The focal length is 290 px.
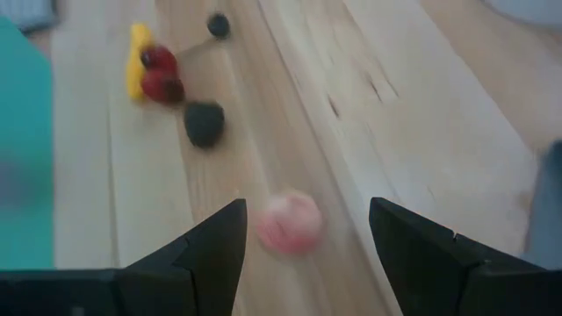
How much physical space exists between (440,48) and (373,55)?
0.135 ft

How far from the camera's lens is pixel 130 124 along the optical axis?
18.3cm

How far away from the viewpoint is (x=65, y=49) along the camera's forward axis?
0.219m

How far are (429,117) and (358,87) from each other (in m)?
0.044

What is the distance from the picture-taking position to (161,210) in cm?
15.8

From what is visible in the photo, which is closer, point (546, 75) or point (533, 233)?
point (533, 233)

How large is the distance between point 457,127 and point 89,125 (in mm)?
226

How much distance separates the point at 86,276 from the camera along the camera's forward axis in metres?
0.034

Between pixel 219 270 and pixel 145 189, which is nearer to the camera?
pixel 219 270

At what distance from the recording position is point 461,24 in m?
0.181

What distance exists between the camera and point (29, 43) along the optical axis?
0.199 metres

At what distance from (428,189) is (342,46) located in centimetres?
10.4

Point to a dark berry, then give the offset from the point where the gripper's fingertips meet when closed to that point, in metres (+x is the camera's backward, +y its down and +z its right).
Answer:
(204, 122), offset (-0.047, -0.039, -0.053)

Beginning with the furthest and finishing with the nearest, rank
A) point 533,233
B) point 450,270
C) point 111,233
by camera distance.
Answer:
1. point 111,233
2. point 533,233
3. point 450,270

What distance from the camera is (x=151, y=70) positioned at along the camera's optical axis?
0.578 feet

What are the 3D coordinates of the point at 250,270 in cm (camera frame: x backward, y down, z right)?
(-14.1, 5.5, -1.5)

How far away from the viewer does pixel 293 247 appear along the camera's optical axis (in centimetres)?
12.6

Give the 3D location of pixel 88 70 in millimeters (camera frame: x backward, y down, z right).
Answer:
(-206, -65, -141)
